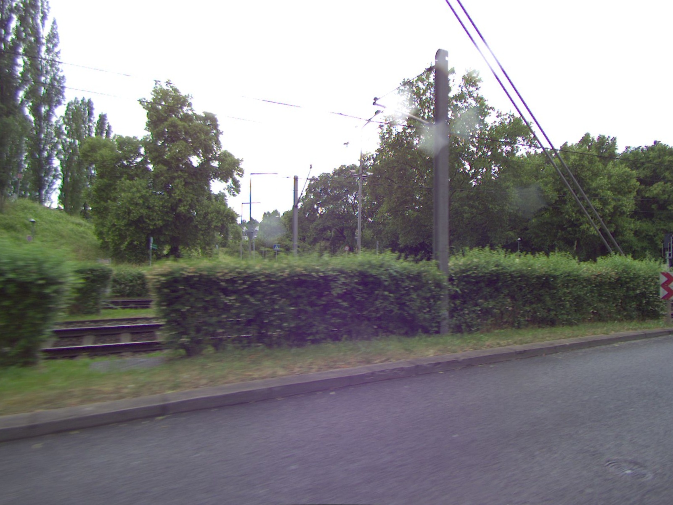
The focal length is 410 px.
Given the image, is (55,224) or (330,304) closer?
(330,304)

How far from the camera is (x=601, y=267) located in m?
9.96

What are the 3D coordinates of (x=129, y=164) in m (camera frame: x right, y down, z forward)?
(-17.71, -7.22, 35.24)

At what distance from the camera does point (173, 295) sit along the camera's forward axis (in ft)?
18.8

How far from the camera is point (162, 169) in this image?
33.3 m

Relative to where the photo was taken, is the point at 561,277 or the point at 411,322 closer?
the point at 411,322

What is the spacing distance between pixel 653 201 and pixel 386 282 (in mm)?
43700

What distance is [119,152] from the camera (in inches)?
1338

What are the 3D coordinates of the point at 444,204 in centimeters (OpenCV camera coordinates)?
(208, -88, 799)

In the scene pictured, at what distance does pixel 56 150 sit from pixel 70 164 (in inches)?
93.7

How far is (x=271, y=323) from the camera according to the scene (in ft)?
21.1

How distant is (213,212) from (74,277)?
29251 mm

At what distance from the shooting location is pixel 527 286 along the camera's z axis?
904cm

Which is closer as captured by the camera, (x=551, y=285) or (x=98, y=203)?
(x=551, y=285)

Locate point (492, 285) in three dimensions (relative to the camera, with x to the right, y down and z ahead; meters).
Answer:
(3.18, 0.64, 8.46)

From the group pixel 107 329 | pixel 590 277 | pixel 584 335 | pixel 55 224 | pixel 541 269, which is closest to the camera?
pixel 584 335

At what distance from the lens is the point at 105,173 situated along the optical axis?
33.8 m

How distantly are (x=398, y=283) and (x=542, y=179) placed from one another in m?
31.4

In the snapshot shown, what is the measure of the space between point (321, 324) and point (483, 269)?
353cm

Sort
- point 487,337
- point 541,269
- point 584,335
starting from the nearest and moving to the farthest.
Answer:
point 487,337, point 584,335, point 541,269

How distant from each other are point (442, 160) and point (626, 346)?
4.42m

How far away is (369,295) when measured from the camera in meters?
7.14

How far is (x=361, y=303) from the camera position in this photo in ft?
23.3
